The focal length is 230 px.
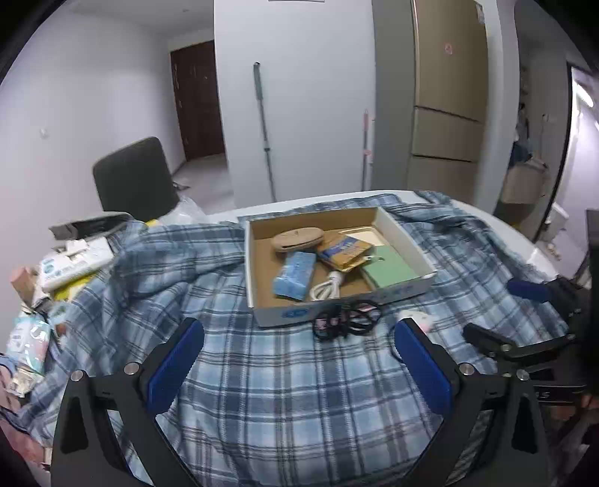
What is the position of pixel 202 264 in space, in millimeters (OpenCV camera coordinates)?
(-141, 17, 314)

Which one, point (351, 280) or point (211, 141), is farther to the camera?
point (211, 141)

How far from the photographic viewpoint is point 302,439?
160mm

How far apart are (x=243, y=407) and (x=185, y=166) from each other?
406.0 centimetres

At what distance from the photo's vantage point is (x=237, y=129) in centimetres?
119.0

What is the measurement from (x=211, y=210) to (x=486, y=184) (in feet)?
7.75

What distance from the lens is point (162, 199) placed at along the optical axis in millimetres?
939

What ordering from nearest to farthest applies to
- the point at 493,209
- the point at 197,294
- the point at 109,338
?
1. the point at 109,338
2. the point at 197,294
3. the point at 493,209

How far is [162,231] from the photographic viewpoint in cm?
31.2

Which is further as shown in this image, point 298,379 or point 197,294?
point 197,294

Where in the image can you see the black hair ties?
(348, 318)

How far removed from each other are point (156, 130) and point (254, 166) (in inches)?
90.17

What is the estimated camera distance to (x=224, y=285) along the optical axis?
32.1cm

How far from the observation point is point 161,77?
2.22 m

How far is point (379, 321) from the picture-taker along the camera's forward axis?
0.847 feet

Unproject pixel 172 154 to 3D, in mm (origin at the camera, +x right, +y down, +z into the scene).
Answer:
(-1999, -1555, 3001)

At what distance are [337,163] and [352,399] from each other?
143.3cm

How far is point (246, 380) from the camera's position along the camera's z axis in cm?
21.1
